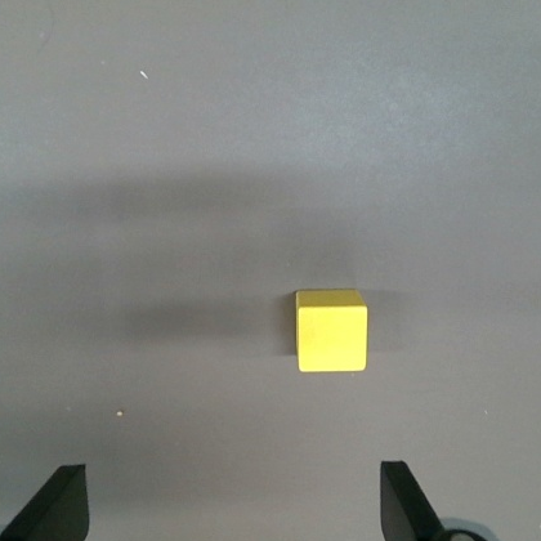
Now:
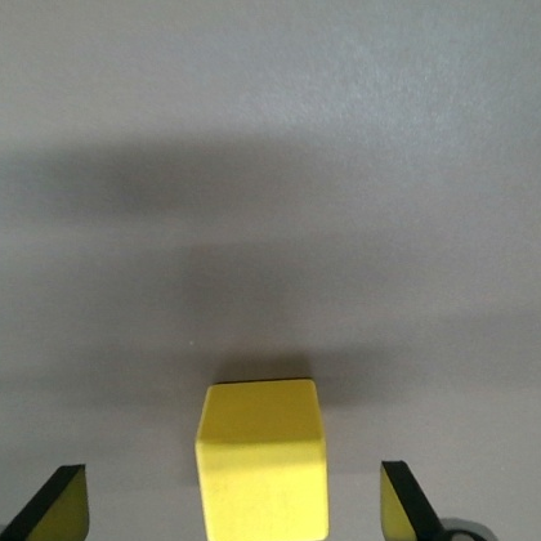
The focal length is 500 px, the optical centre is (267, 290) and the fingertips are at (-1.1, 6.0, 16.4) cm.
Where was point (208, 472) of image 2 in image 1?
[302, 320]
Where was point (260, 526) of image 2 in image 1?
[329, 358]
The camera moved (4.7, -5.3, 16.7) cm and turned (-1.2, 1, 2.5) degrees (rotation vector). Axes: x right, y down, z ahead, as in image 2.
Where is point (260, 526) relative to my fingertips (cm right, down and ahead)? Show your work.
Same point in image 1: (329, 358)
Lens distortion: small
Corrected for the turn = (329, 358) rotated by (1.2, -1, -2.5) degrees = (323, 345)
Disparity in y = 345 - 526 = -181 px
Pixels from centre = 345 - 290 = 55 px
Depth = (focal length * move down - pixels from centre * move ahead) / disparity = (500 * (-5.3) - 55 * 16.7) / (-181) = (-2650 - 918.5) / (-181) = -3568.5 / (-181) = 19.7 cm
Right of the camera = (x - centre x) * depth / focal length = (260 - 267) * 19.7 / 500 = -0.3 cm
Down from the camera = (y - centre y) * depth / focal length = (526 - 290) * 19.7 / 500 = 9.3 cm
From the fingertips = (right, down, depth) - fingertips = (-0.3, 9.3, 19.7) - (-1.1, 6.0, 16.4) = (0.8, 3.3, 3.3) cm
Between the fingers? no
